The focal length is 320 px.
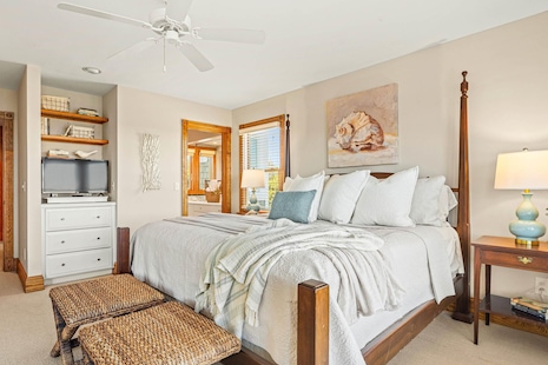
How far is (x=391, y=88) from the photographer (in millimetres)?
3487

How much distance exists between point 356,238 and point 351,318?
1.66 ft

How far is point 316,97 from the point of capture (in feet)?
14.0

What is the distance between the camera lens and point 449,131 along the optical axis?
3.11 m

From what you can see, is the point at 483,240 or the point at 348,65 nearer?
the point at 483,240

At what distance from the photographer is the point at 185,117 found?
4.94 m

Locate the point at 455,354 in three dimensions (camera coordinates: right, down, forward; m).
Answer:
(1.24, 1.19, 2.24)

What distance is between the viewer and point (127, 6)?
236cm

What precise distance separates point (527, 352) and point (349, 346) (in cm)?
182

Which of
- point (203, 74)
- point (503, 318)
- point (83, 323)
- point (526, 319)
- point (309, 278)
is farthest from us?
point (203, 74)

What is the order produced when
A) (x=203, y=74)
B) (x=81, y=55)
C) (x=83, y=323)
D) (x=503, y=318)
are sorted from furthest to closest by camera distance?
(x=203, y=74)
(x=81, y=55)
(x=503, y=318)
(x=83, y=323)

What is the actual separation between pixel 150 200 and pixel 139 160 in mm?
591

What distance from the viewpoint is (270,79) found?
4.09 metres

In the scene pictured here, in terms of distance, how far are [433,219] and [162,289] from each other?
2294 mm

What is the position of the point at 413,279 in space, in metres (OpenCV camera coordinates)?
(0.86, 0.61, 2.03)

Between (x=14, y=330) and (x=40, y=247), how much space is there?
127cm

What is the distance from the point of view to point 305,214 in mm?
2892

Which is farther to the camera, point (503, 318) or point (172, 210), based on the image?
point (172, 210)

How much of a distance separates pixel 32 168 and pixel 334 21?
3.55m

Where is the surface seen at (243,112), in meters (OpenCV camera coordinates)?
(-0.54, -1.19, 5.38)

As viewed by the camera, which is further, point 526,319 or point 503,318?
point 503,318

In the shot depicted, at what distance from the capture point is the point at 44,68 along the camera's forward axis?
3.57m

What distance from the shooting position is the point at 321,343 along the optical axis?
3.95 ft
